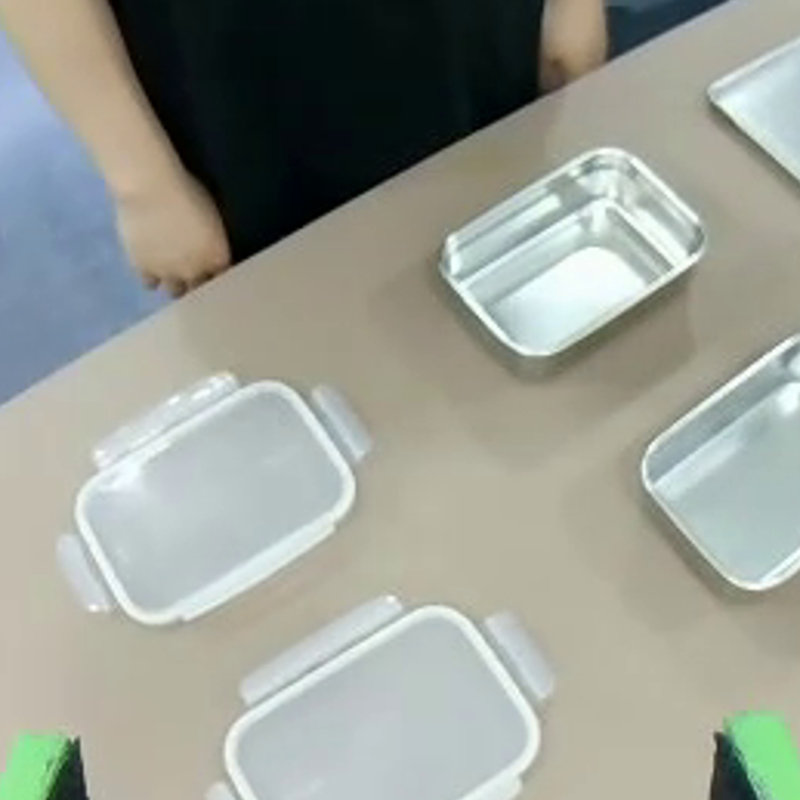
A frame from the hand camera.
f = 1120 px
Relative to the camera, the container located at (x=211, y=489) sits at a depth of 79 centimeters.
